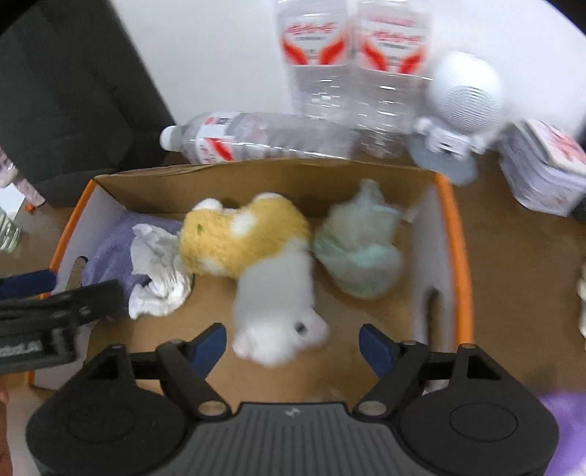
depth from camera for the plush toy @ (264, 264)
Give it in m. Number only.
0.17

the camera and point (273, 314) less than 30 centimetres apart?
Yes

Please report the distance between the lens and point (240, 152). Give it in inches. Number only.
9

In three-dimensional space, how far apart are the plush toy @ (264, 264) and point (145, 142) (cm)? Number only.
24

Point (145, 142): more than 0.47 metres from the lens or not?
No

